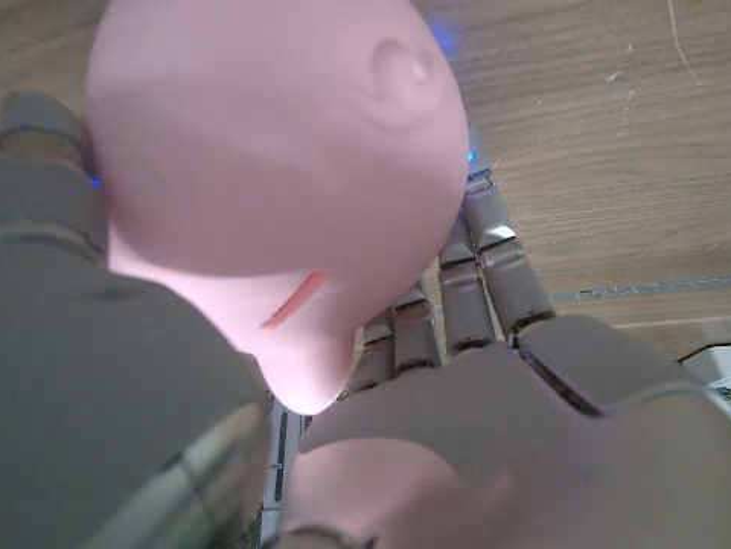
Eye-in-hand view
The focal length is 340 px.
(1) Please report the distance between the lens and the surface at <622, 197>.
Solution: 18.3 cm or so.
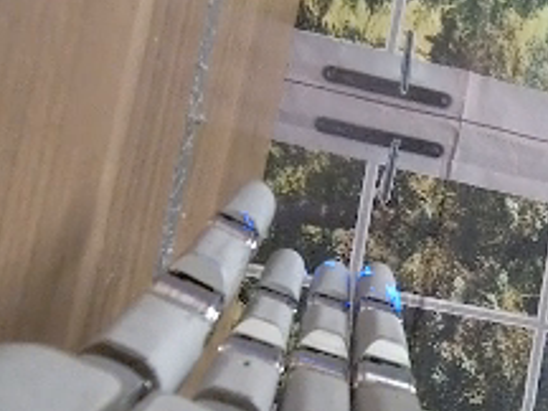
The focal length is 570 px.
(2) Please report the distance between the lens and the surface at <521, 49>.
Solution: 55.2 cm or so.
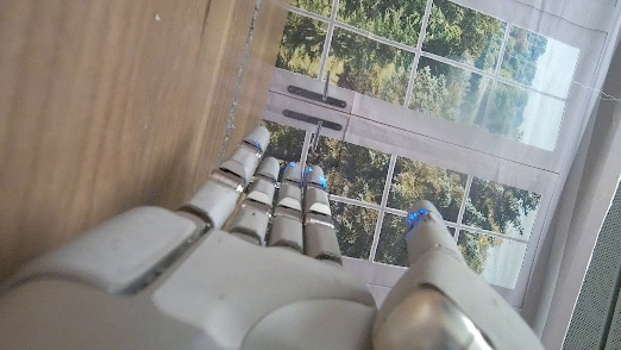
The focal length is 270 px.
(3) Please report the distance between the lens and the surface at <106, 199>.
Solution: 11.7 cm or so.
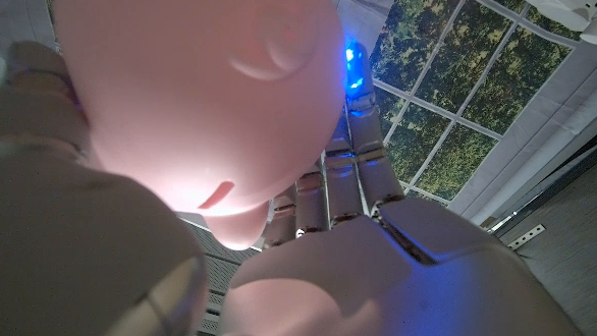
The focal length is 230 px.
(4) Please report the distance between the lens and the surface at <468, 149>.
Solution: 61.7 cm or so.
